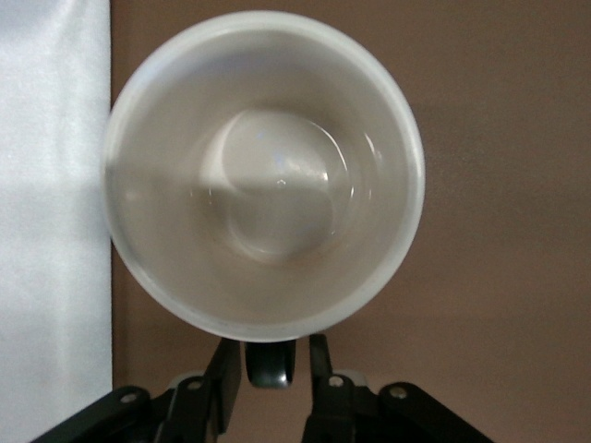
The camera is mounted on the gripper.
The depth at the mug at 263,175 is 18.0 centimetres.
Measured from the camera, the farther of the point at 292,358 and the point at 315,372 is the point at 292,358.
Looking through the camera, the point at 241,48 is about 12.4 centimetres away.
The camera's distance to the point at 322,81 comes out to 14.0 centimetres.
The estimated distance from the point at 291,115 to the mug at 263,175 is 3.2 centimetres.
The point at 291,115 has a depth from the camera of 17.5 centimetres.
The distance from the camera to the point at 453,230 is 20.2 centimetres.
